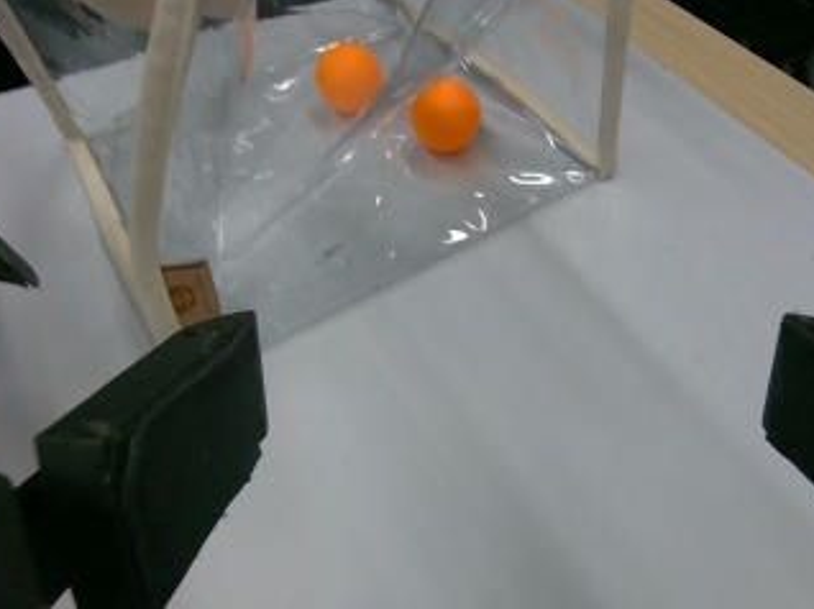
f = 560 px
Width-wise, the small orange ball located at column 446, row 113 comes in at 3.7 cm.
